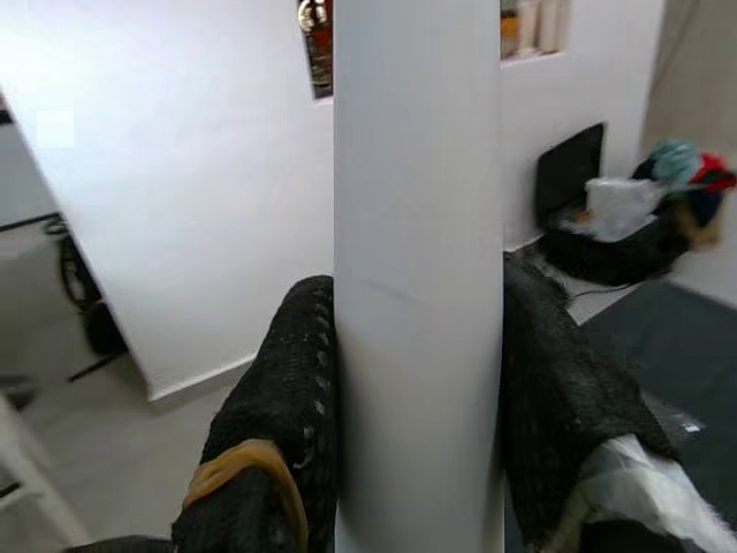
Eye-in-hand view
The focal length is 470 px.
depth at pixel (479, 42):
6.7 cm
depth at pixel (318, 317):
7.7 cm
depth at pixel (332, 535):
6.5 cm
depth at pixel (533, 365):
6.8 cm
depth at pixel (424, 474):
7.1 cm
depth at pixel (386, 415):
7.1 cm
